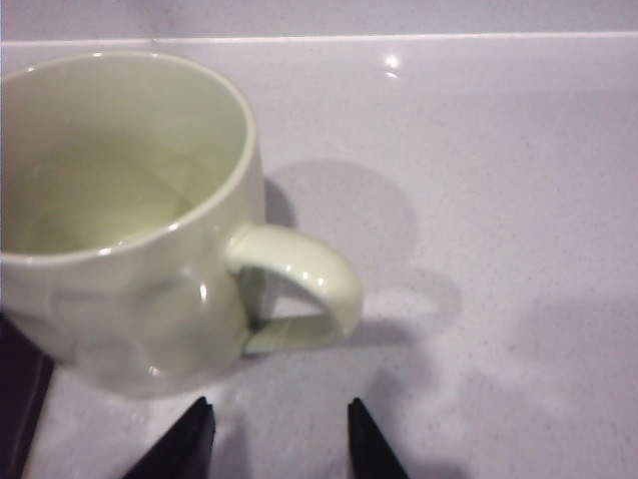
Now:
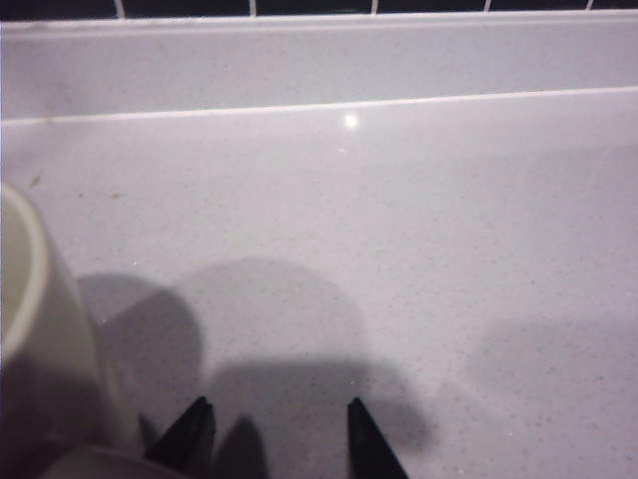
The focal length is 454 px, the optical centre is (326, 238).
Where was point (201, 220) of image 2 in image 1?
[289, 129]
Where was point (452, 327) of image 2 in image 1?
[489, 217]
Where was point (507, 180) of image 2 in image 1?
[546, 109]
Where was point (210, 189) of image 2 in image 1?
[294, 105]
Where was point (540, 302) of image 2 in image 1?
[562, 204]
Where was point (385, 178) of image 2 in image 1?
[440, 103]
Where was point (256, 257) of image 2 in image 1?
[335, 158]
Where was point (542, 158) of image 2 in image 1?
[580, 92]
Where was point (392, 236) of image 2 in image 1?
[444, 149]
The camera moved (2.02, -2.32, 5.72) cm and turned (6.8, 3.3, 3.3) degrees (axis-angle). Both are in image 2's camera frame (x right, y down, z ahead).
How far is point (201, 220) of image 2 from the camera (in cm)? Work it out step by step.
Match in image 1: (289, 129)
Lens distortion: small
Corrected for the turn = (289, 129) rotated by (-6.8, -3.3, -3.3) degrees = (259, 187)
Disparity in x = 259 - 201 = 58 px
Pixels from centre = 259 - 326 = -67 px
Depth = (focal length × move right - pixels from centre × move ahead) / disparity = (454 × 2.02 - (-67) × 5.72) / 58 = (917.08 - (-383.24)) / 58 = 1300.32 / 58 = 22.4 cm
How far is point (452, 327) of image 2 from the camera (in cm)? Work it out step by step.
Match in image 1: (489, 217)
Lens distortion: small
Corrected for the turn = (489, 217) rotated by (-6.8, -3.3, -3.3) degrees = (460, 262)
Disparity in y = 262 - 327 = -65 px
Pixels from centre = 262 - 238 = 24 px
Depth = (focal length × move down - pixels from centre × move ahead) / disparity = (454 × (-2.32) - 24 × 5.72) / (-65) = (-1053.28 - 137.28) / (-65) = -1190.56 / (-65) = 18.3 cm
